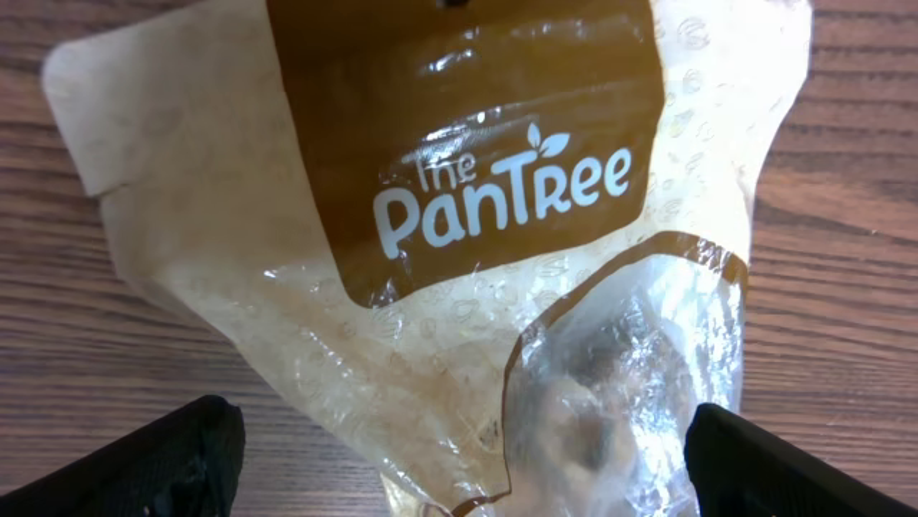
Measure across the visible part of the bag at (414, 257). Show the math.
Actual size ~ 16.8 cm
Opposite edges: (114, 257), (748, 257)
Size in the image = 748 - 114 = 634 px
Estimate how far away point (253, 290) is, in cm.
11.5
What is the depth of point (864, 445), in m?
0.175
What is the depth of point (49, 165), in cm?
10.5
